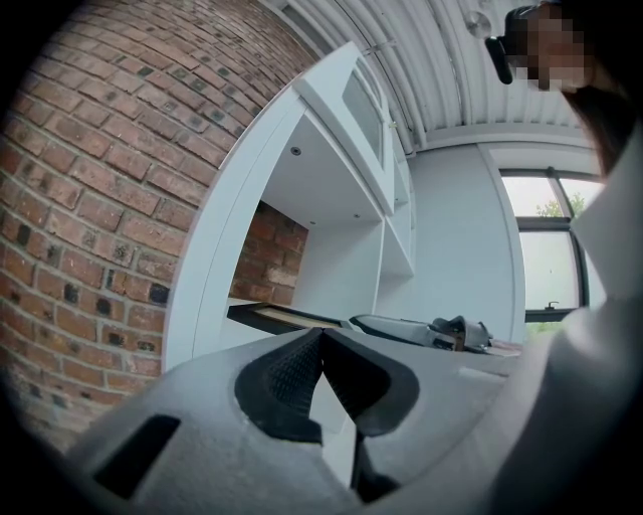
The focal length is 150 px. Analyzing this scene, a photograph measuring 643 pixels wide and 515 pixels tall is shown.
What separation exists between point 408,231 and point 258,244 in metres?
0.652

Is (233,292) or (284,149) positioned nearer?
(284,149)

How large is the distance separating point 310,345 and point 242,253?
369 mm

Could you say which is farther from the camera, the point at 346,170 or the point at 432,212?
the point at 432,212

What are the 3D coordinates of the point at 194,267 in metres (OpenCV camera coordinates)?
(-0.072, 0.007, 0.071)

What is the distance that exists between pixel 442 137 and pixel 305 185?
1.921m

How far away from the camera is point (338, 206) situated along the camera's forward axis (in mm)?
308

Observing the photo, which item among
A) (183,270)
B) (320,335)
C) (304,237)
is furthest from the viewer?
(304,237)

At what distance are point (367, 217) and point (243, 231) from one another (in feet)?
0.926

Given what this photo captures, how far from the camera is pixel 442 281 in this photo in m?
0.797

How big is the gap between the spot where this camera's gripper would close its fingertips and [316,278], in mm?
275

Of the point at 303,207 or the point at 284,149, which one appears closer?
the point at 284,149

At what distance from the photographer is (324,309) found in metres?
0.341

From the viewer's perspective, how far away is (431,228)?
0.992 metres

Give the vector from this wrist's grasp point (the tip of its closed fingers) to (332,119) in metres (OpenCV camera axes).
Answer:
(0.004, -0.222, 0.041)

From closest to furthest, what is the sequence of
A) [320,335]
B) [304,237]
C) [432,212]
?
[320,335], [304,237], [432,212]

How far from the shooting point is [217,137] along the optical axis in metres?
0.299

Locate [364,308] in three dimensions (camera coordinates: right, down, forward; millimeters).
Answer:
(83, 105, 286)

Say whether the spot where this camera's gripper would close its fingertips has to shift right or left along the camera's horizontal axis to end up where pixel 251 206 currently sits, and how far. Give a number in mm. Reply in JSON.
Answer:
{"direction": "left", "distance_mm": 58}

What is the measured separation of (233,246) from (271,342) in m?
0.064

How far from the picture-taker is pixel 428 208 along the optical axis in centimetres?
109.7

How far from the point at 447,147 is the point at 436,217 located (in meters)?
0.971

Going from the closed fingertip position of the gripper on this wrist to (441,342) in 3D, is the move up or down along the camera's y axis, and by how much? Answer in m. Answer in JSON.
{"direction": "down", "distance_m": 0.032}

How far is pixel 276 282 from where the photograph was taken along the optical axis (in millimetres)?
472

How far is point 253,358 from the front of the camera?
63 millimetres

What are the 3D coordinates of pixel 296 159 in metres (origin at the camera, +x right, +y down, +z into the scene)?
(-0.038, -0.143, 0.203)

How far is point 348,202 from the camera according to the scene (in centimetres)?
28.7
